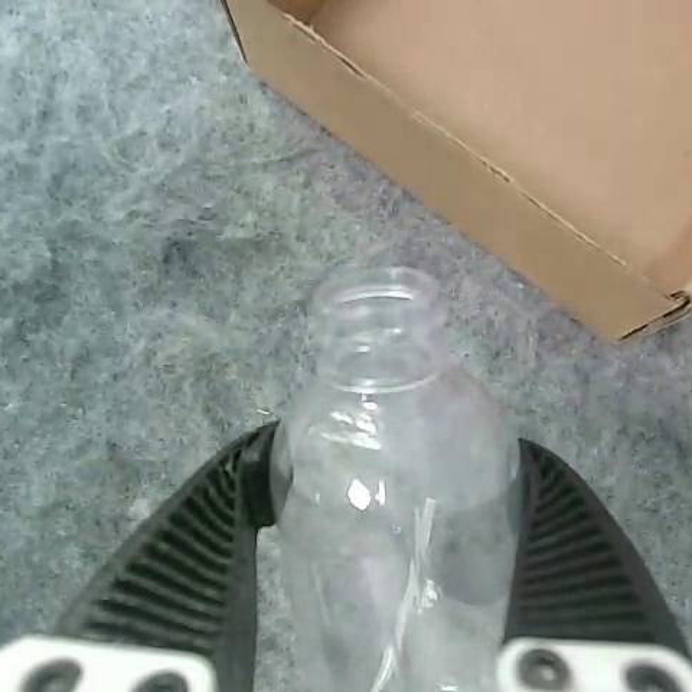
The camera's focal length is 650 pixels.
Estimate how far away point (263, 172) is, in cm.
21.5
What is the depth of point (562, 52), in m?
0.218
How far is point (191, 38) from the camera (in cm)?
22.3
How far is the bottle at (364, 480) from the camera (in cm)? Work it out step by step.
Physical size ≈ 4.5 cm
Edge pixels: (273, 480), (518, 480)
Apparent size = 518 − 273 = 245 px
Distance from the camera = focal length × physical size / apparent size = 650 × 4.5 / 245 = 11.9 cm
